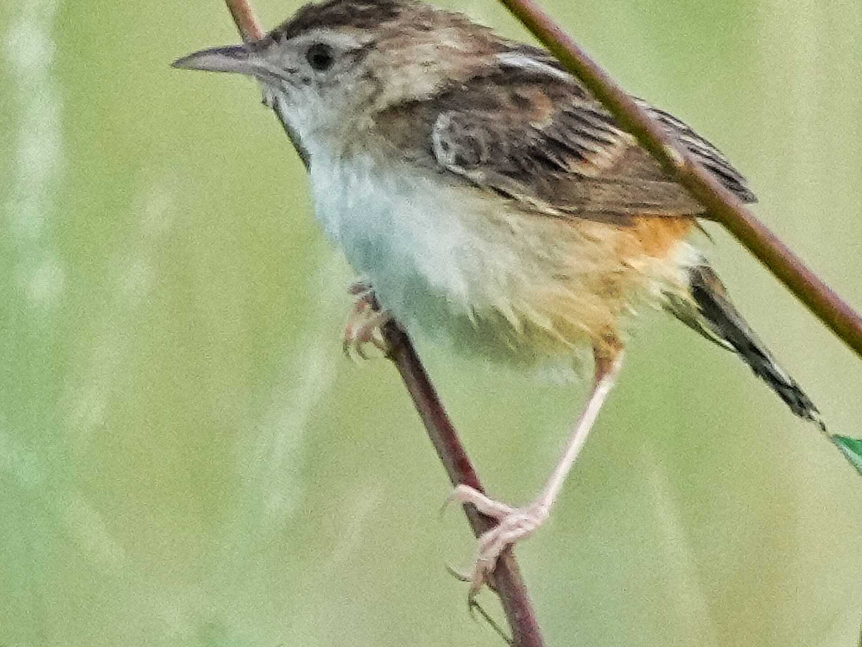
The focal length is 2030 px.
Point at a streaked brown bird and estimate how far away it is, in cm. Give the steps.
Location: (492, 204)
Opposite edges: (284, 23), (820, 427)
Span in pixels = √((820 - 284)² + (427 - 23)²) = 671 px
Physical span ≈ 9.2 cm
Distance = focal length × physical span / span in pixels = 2030 × 9.2 / 671 = 27.8 cm
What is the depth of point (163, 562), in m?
0.32
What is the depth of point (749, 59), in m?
0.33
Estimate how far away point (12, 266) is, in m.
0.31
